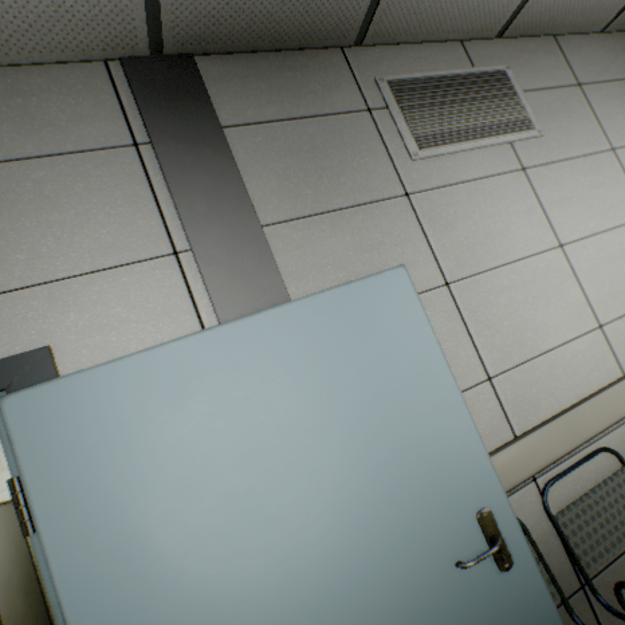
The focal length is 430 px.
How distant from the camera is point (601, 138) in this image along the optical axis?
265 cm

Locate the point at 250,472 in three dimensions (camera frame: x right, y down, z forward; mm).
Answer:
(-202, 532, 1417)

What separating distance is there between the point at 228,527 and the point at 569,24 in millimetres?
3487

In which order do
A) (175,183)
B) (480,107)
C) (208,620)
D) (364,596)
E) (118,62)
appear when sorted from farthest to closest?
(480,107) > (118,62) > (175,183) > (364,596) > (208,620)

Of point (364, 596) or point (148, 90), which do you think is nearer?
point (364, 596)

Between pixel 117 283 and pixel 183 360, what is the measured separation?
1.37 feet

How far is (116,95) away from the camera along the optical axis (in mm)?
1866

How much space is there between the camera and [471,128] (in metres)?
2.34

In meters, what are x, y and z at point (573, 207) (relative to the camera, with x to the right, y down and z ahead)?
(1.52, -0.61, 2.41)

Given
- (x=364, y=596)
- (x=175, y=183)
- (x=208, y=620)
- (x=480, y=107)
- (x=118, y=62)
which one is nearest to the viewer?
(x=208, y=620)

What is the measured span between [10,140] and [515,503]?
97.5 inches

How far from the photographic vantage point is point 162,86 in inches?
74.9

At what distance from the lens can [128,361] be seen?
1.45 m

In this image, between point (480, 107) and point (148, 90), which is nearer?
point (148, 90)

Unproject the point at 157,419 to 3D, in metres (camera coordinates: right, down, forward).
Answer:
(-0.49, 0.35, 1.42)

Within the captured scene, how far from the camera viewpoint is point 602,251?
2367 millimetres

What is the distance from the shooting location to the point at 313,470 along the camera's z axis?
4.76ft

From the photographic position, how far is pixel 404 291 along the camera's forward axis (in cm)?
169

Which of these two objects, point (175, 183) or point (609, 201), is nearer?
point (175, 183)

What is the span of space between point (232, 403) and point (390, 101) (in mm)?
1733

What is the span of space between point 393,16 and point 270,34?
0.65 m

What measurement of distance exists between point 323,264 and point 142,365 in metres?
0.84

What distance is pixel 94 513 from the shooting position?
132cm
